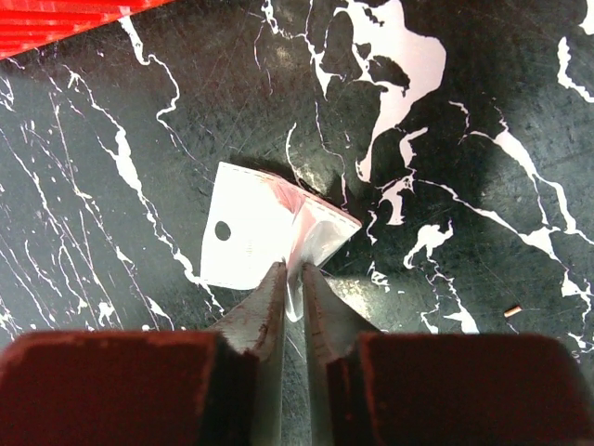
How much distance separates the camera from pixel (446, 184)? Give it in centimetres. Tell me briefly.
Somewhere near 12.2 cm.

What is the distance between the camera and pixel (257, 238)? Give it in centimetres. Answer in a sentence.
I'd estimate 15.1 cm.

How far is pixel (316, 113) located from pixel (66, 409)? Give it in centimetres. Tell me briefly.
Close to 11.5 cm.

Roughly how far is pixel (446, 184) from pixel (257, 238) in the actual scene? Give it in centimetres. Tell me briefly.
roughly 7.5 cm

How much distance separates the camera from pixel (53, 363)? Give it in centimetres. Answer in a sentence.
The camera is 3.2 cm from pixel (53, 363).

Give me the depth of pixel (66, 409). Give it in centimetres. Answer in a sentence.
Its depth is about 3.0 cm.

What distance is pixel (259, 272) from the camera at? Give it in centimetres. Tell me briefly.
Somewhere near 15.7 cm.

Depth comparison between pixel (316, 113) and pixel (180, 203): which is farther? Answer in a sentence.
Pixel (180, 203), it's more distant.

